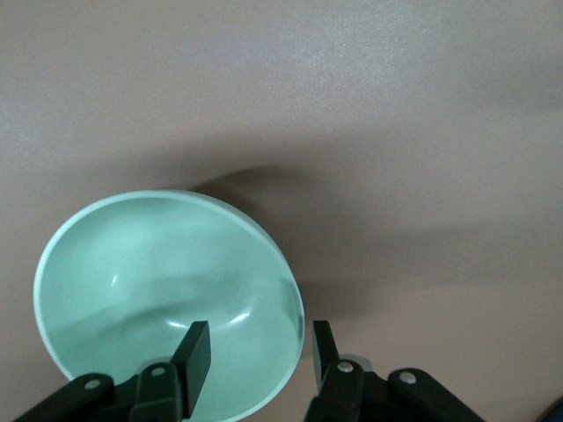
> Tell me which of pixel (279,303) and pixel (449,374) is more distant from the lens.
My answer is pixel (449,374).
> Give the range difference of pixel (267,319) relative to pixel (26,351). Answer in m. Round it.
Close to -0.05 m.
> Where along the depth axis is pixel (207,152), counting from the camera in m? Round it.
Roughly 0.19 m from the viewpoint.
